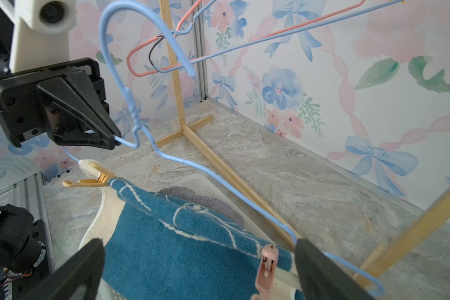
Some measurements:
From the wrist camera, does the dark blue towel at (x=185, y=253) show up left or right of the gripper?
left
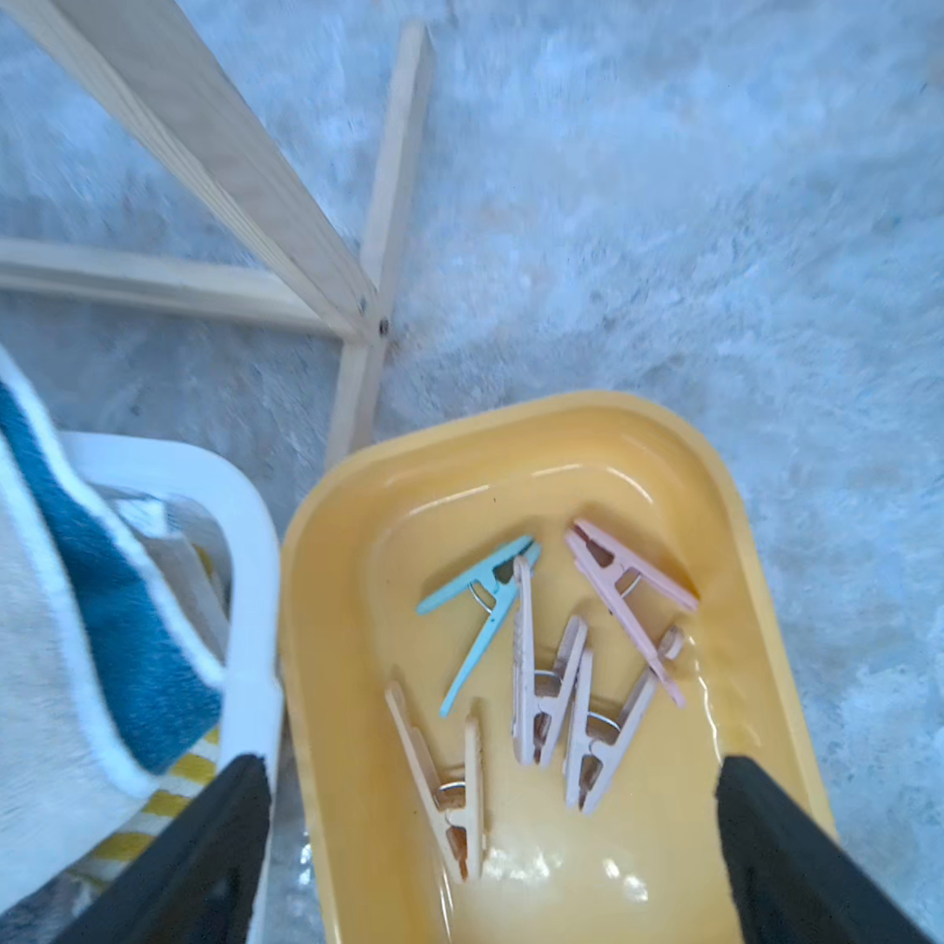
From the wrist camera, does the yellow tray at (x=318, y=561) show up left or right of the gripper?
left
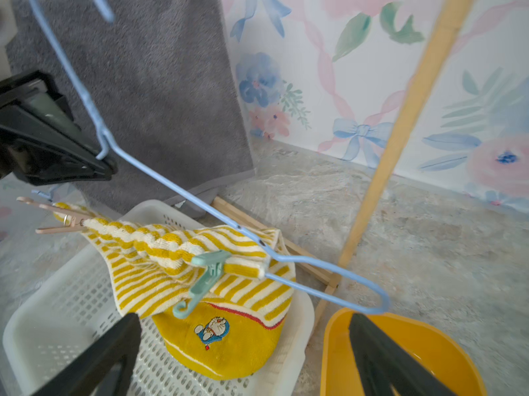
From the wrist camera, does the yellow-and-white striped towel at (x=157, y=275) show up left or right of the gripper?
left
